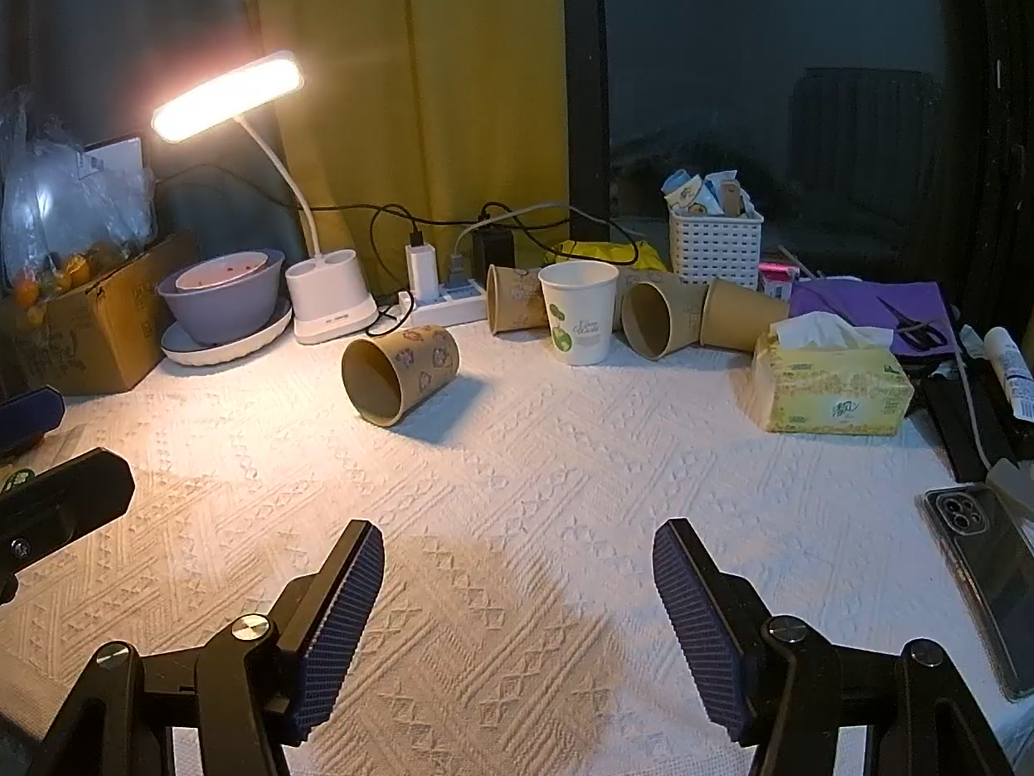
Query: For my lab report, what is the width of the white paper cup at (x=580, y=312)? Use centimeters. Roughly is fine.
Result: Around 6 cm
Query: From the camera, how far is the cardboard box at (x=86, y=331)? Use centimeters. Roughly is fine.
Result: Around 41 cm
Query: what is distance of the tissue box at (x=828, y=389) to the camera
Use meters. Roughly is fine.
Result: Around 0.32 m
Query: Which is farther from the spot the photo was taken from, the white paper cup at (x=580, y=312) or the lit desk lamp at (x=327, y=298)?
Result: The lit desk lamp
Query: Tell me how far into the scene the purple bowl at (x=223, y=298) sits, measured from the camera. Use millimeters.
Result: Around 478 mm
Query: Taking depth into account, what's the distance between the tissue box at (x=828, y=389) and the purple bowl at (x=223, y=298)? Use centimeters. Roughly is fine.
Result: Around 57 cm
